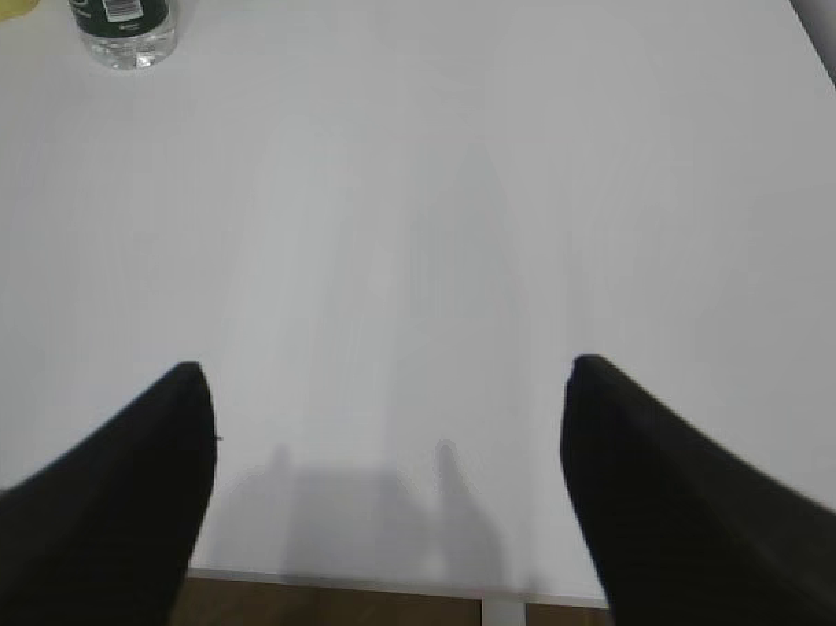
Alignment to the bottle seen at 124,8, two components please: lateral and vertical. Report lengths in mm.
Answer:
left by 149 mm, up by 49 mm
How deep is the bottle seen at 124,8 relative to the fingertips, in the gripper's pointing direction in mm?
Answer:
324 mm
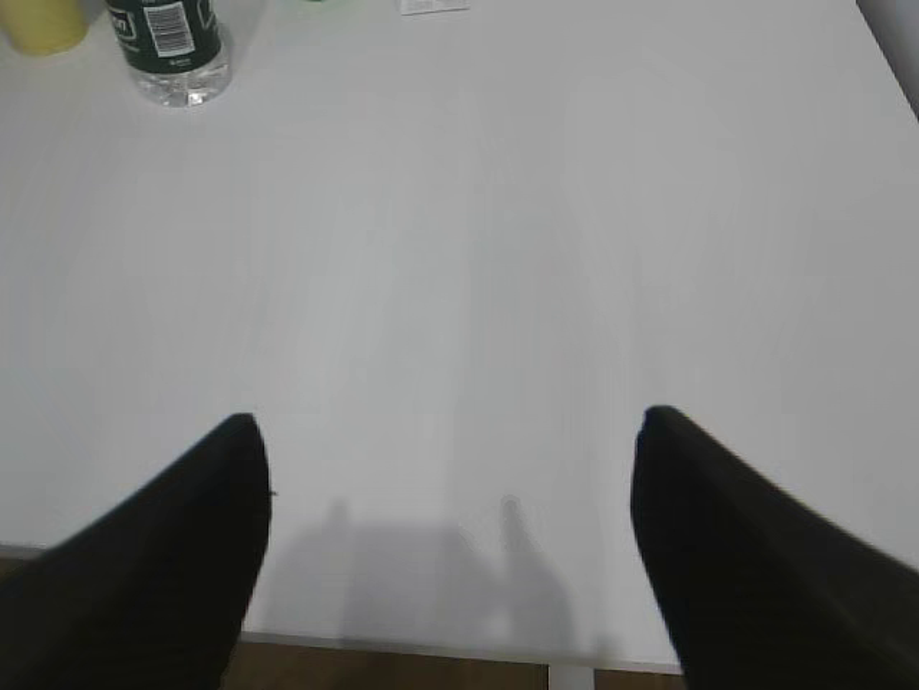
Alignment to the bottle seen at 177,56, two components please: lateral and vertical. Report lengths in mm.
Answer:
left by 149 mm, up by 42 mm
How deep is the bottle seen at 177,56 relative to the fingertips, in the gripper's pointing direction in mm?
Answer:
327 mm
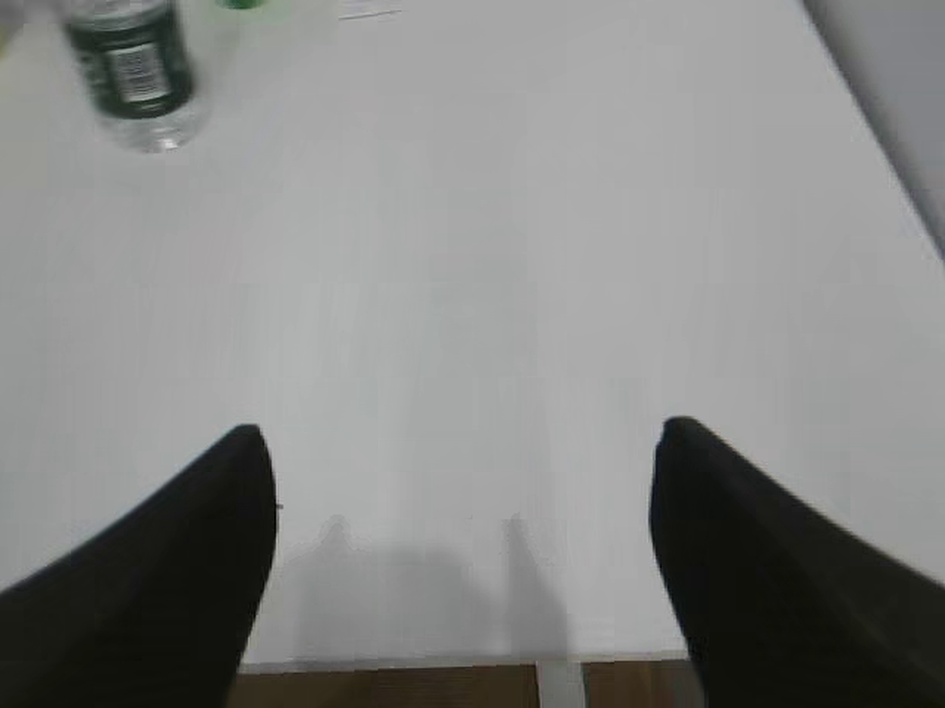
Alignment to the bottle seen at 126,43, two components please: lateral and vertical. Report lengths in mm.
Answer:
left by 174 mm, up by 50 mm
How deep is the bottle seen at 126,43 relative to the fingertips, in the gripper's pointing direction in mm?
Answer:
317 mm
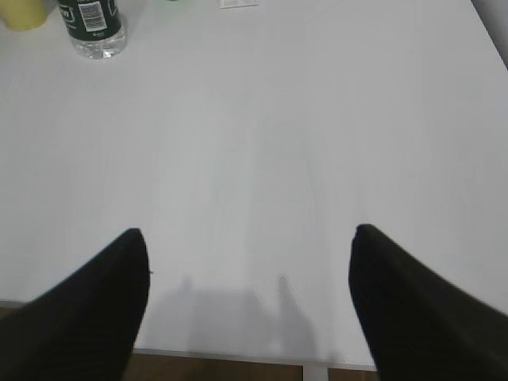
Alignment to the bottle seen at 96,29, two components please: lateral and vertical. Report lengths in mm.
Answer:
left by 150 mm, up by 44 mm
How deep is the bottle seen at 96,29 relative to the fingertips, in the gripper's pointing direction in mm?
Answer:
326 mm
